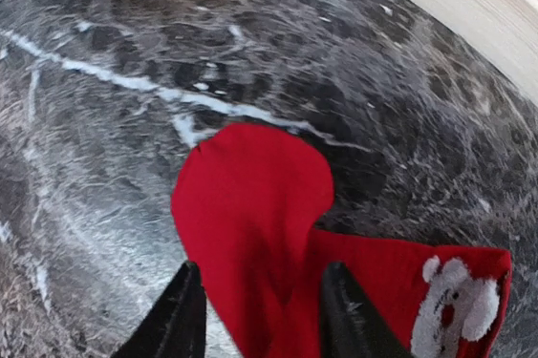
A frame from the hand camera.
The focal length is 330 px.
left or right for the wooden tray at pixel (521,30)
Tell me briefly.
From what I can see, right.
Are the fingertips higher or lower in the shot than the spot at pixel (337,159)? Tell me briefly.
In the shot, the fingertips appear lower than the spot at pixel (337,159).
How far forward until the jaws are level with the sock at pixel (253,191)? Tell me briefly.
2.4 inches from the fingertips.
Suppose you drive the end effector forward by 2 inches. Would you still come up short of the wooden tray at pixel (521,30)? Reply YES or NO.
YES
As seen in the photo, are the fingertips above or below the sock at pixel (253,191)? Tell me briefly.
In the photo, the fingertips are below the sock at pixel (253,191).
